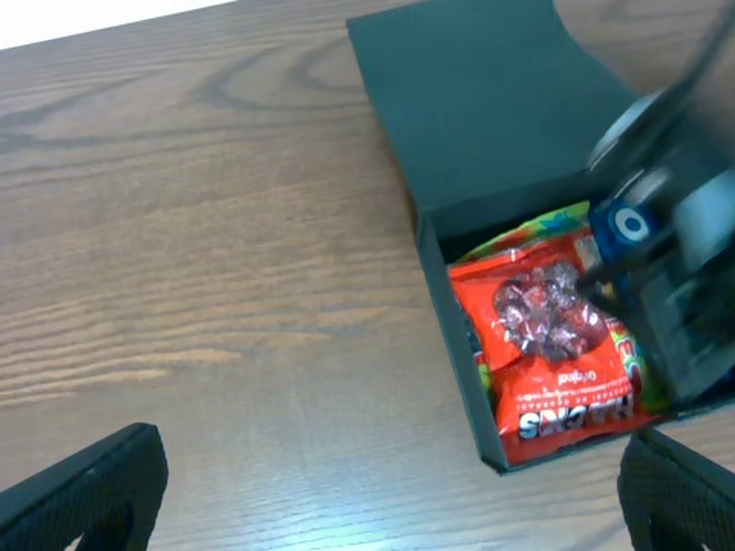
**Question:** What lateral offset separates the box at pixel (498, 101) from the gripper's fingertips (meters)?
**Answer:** Best guess: 0.093 m right.

